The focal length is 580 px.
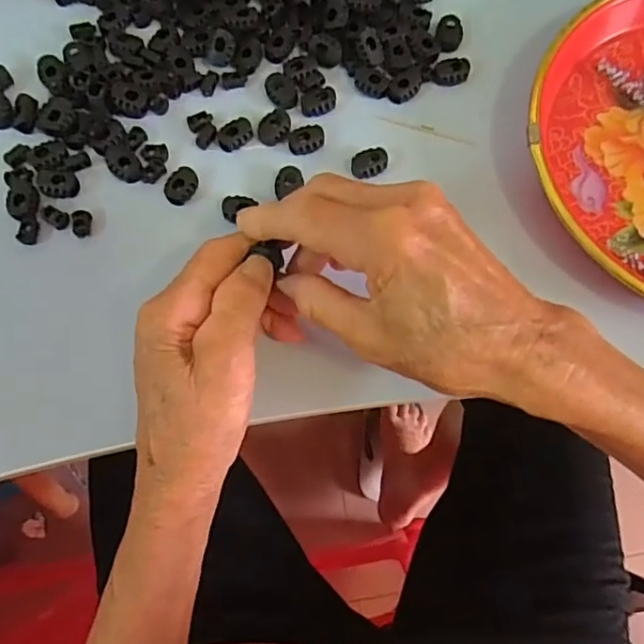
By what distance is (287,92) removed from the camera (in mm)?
355

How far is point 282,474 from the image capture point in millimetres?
976

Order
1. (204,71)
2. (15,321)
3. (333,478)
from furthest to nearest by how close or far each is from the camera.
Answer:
(333,478) → (204,71) → (15,321)

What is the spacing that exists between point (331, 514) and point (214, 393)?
0.791 m

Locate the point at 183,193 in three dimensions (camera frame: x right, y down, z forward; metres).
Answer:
(-0.080, -0.074, 0.335)

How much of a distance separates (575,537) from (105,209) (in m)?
0.427

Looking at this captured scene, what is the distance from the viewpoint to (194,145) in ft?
1.143

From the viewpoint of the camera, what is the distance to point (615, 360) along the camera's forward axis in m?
0.238

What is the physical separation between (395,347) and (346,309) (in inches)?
1.19

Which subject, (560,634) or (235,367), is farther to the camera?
(560,634)

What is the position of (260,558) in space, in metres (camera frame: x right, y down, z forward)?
(-0.052, 0.201, 0.496)

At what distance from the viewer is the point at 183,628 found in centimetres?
27.3

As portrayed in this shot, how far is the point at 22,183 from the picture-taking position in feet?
1.090

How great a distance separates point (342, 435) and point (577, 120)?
2.469 feet

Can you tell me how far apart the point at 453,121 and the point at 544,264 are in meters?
0.104

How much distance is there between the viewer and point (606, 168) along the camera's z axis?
0.345 metres

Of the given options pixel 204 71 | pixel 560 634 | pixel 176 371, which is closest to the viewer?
pixel 176 371

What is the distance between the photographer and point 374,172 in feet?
1.125

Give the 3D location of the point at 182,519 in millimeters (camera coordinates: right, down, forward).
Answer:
(-61, 86, 255)

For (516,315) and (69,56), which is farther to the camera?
(69,56)

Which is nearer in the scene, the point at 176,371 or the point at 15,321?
the point at 176,371

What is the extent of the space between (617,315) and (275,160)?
215 mm

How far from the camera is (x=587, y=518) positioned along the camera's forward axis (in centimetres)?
46.9
